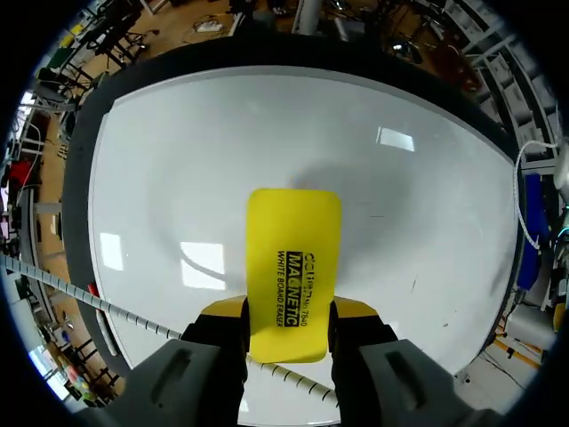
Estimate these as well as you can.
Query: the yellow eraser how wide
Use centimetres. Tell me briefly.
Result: From the image, the width of the yellow eraser is estimated at 4.5 cm.
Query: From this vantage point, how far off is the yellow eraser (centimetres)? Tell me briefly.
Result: The yellow eraser lies at roughly 8.7 cm from the camera.
